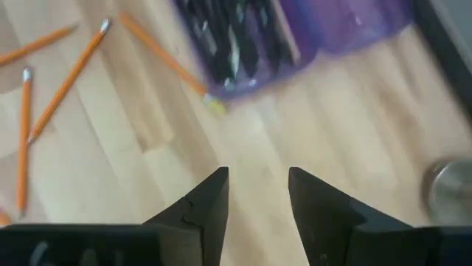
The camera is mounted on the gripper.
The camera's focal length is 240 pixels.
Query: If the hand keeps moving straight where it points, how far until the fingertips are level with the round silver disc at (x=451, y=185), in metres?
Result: 0.153
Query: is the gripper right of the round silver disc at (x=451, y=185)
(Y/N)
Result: N
